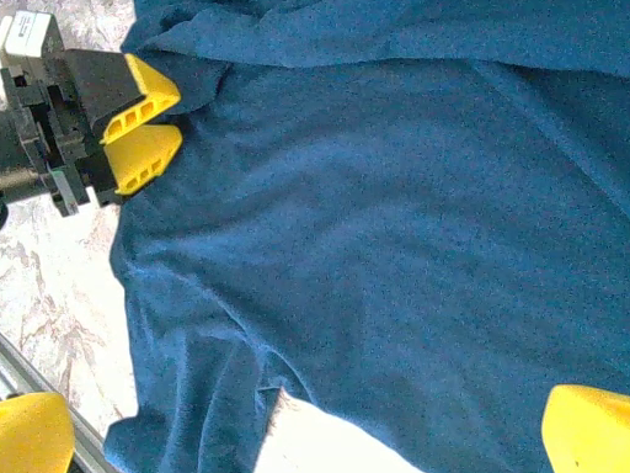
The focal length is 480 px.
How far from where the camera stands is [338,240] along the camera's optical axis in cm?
27.4

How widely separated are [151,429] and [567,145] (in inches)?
13.32

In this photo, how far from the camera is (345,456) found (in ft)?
0.88

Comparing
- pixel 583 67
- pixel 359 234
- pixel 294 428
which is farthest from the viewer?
pixel 294 428

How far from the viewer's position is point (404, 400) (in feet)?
0.80

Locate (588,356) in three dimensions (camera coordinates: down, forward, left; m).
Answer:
(0.048, 0.193, -0.109)

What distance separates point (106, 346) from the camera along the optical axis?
43.7 cm

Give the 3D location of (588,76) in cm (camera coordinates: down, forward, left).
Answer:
(-6.6, 19.9, -11.3)

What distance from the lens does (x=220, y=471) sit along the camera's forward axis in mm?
310

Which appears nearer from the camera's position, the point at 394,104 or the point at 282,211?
the point at 394,104

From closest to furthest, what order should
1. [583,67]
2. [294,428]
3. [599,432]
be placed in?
1. [599,432]
2. [583,67]
3. [294,428]

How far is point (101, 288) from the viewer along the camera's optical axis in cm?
44.8

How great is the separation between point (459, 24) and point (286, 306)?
180 millimetres

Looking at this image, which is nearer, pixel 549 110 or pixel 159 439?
pixel 549 110

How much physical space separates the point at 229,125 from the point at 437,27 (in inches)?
6.48

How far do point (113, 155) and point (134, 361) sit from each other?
17.4 cm

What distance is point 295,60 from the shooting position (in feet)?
0.90

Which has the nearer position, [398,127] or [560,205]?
[560,205]

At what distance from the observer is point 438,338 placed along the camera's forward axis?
0.23 meters

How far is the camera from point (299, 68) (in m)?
0.30

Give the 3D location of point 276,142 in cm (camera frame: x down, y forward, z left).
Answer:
(-6.1, 30.9, 2.5)

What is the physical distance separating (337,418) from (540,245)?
144 millimetres

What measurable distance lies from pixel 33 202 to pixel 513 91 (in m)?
0.55
